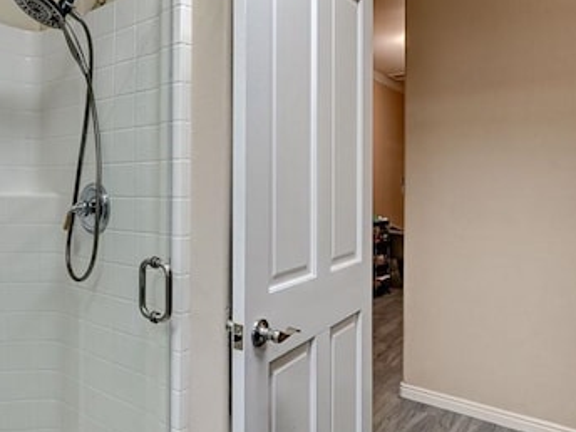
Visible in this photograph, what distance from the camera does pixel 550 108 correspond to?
259 cm

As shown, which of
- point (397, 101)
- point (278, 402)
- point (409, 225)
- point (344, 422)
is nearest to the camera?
point (278, 402)

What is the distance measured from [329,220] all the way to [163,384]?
675mm

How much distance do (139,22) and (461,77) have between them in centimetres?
202

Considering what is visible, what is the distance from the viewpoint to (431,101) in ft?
9.55

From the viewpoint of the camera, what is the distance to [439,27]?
9.45 feet

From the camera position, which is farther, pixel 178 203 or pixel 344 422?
pixel 344 422

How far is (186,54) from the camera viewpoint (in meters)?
1.28

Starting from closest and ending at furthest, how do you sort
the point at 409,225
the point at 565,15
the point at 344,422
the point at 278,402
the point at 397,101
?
the point at 278,402, the point at 344,422, the point at 565,15, the point at 409,225, the point at 397,101

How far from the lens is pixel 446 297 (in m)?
2.90

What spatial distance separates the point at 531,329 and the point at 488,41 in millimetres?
1553

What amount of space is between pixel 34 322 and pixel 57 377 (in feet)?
0.70

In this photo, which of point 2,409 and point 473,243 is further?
point 473,243

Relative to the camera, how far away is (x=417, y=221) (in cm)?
297

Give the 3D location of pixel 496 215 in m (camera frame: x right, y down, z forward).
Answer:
(1.10, -0.01, 2.74)

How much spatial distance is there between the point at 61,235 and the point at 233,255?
0.86 meters

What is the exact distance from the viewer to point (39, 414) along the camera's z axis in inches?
65.8

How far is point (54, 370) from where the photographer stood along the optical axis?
1682mm

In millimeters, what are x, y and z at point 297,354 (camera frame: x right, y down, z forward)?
(18, 371, 1340)

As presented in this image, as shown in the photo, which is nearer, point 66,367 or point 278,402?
point 278,402

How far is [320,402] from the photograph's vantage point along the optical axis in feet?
4.80

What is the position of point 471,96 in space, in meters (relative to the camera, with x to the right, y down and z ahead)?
(1.00, -0.67, 2.79)

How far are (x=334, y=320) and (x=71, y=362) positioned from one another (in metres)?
0.93
